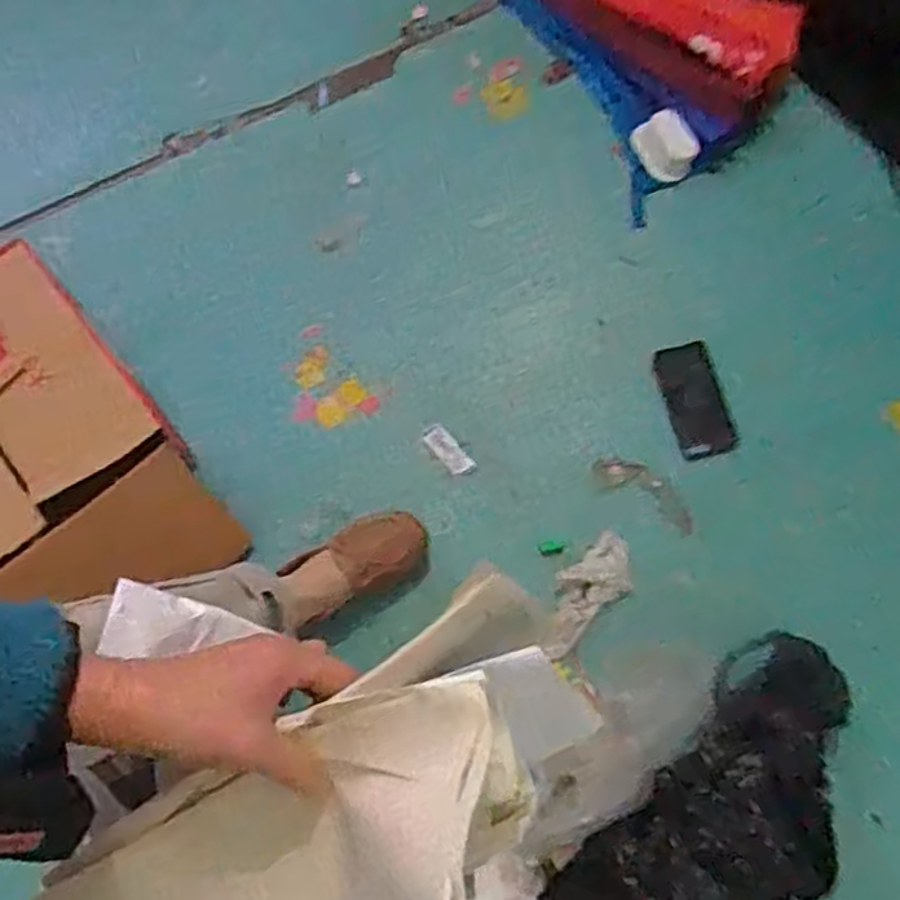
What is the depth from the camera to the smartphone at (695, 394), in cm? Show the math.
Opposite edges: (675, 346), (713, 457)
Physical span parallel to the image plane ≈ 15.1 cm
Apparent span = √((713 − 675)² + (457 − 346)²) = 117 px
Focal length ≈ 860 px
Depth = focal length × physical span / apparent span = 860 × 15.1 / 117 = 111.0 cm
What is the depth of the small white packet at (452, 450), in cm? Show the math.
Opposite edges: (427, 428), (469, 473)
Physical span parallel to the image plane ≈ 8.2 cm
Apparent span = √((469 − 427)² + (473 − 428)²) = 62 px
Depth = focal length × physical span / apparent span = 860 × 8.2 / 62 = 113.7 cm
